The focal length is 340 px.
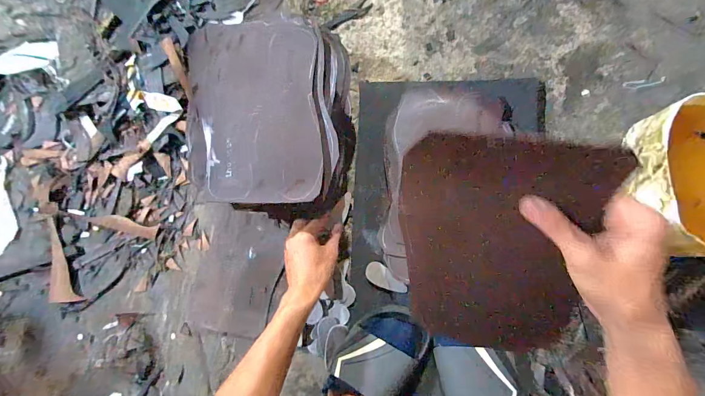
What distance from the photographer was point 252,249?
595mm

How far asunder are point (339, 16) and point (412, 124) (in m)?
0.258

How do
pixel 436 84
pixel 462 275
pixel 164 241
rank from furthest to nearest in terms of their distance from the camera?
pixel 164 241 → pixel 436 84 → pixel 462 275

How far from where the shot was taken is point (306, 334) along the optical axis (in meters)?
0.535

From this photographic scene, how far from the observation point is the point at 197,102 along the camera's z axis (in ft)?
1.666

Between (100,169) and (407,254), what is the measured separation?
65.0cm

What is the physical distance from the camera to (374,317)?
0.533m

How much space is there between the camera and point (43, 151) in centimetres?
71.9

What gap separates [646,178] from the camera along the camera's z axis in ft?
1.411

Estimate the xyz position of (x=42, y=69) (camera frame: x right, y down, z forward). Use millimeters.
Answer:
(-654, -271, 711)

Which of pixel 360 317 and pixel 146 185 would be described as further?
pixel 146 185

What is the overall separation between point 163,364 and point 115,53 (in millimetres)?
630

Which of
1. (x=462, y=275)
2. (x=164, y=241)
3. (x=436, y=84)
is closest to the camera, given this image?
(x=462, y=275)

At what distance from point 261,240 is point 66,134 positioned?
1.659 ft

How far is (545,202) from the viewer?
27.7 centimetres

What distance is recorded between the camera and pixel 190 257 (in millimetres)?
650

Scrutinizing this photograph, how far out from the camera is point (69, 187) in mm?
703

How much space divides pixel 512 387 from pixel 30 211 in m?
0.973

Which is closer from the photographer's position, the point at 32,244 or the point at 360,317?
the point at 360,317

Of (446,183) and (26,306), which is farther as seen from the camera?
(26,306)

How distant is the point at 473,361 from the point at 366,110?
0.434 m

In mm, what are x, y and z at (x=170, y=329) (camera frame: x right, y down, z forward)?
(-347, 251, 644)

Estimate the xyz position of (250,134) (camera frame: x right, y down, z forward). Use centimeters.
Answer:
(-14.9, -9.2, 49.1)
